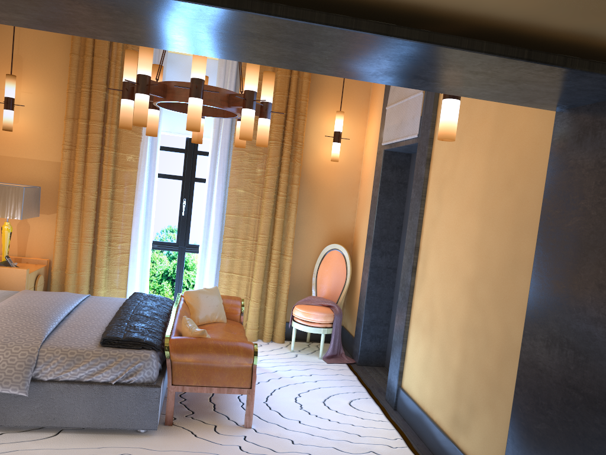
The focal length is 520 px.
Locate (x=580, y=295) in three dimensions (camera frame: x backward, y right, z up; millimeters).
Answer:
(-2023, 1069, -219)

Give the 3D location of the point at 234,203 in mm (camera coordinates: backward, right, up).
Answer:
(-5562, -725, 371)

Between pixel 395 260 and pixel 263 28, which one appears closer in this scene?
pixel 263 28

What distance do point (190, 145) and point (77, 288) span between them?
1.91 metres

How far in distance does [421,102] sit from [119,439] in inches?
130

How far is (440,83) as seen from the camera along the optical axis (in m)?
2.01

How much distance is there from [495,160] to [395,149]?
1.82m

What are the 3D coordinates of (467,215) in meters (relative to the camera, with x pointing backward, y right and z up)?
(-3.42, 1.07, 0.15)

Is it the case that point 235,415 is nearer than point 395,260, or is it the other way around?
point 235,415

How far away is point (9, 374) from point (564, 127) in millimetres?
3215

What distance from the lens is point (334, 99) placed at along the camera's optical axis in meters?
5.79

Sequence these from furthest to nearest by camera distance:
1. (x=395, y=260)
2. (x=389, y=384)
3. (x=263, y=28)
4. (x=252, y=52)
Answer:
(x=395, y=260)
(x=389, y=384)
(x=252, y=52)
(x=263, y=28)

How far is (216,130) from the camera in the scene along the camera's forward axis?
5512mm

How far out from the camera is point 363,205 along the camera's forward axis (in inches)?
226

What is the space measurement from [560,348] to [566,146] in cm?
83

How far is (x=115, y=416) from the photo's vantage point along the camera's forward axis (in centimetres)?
327

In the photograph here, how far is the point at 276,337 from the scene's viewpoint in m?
5.73

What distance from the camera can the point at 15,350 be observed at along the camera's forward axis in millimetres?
3161

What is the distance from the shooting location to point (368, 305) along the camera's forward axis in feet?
17.2

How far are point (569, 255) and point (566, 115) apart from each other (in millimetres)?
594

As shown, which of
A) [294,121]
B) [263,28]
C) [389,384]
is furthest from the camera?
[294,121]

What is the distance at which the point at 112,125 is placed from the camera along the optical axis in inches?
206
